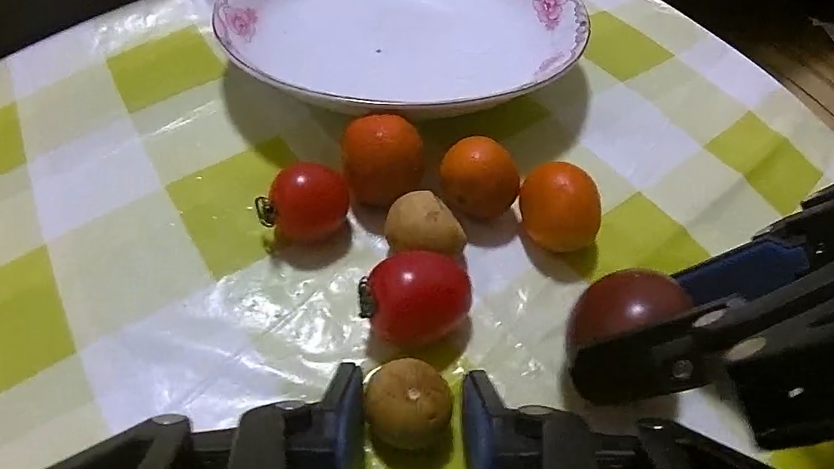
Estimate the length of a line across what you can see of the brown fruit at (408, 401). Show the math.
Physical size ≈ 2.7 cm
Edges: (405, 452), (411, 358)
Size in the image = √((411 - 405)² + (452 - 358)²) = 94 px
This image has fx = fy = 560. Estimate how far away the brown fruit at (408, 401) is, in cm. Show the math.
Distance from the camera = focal length · physical size / size in the image = 560 · 2.7 / 94 = 16.1 cm
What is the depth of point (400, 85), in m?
0.253
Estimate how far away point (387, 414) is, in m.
0.148
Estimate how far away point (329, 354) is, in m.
0.177
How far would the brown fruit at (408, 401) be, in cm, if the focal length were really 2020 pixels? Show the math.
Distance from the camera = focal length · physical size / size in the image = 2020 · 2.7 / 94 = 58.0 cm
